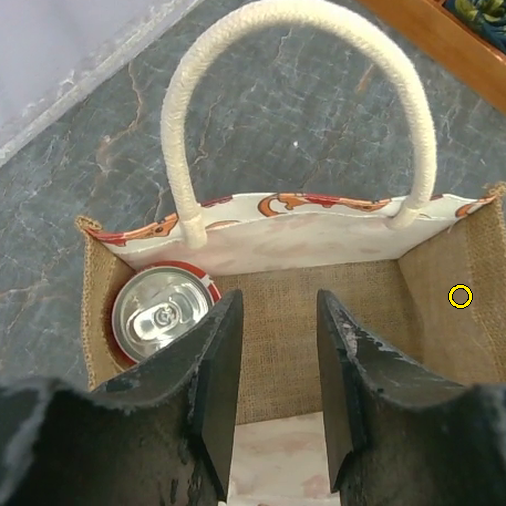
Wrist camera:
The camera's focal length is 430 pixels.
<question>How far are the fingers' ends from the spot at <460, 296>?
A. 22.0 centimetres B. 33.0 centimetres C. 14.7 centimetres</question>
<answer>C.</answer>
